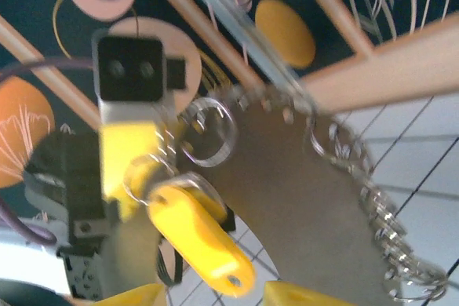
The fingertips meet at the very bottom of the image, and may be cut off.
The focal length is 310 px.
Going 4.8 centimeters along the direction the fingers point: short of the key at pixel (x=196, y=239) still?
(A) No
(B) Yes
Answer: A
